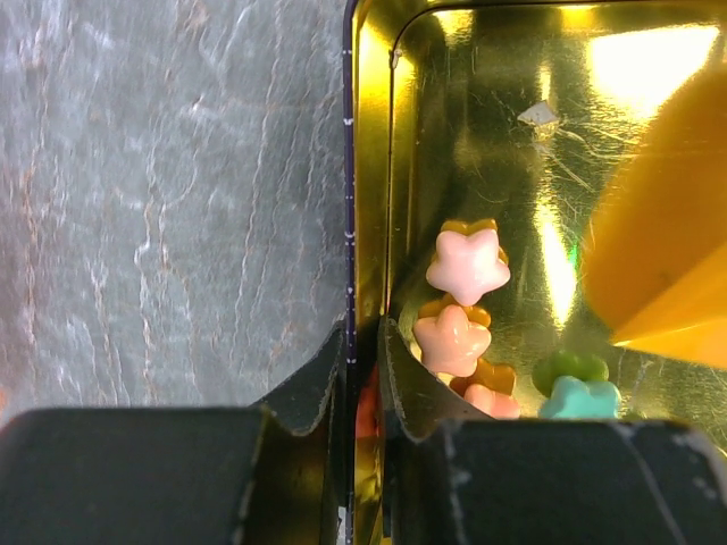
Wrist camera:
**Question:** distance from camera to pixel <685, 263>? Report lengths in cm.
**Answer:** Estimated at 12.9 cm.

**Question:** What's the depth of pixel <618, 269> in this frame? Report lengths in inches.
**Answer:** Roughly 5.3 in.

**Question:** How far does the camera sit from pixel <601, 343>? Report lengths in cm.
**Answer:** Looks like 14.2 cm.

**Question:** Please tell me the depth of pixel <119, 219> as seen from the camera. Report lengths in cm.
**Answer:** It's about 17.0 cm away.

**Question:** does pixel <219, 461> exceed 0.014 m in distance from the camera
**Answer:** yes

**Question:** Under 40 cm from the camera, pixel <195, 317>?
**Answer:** yes

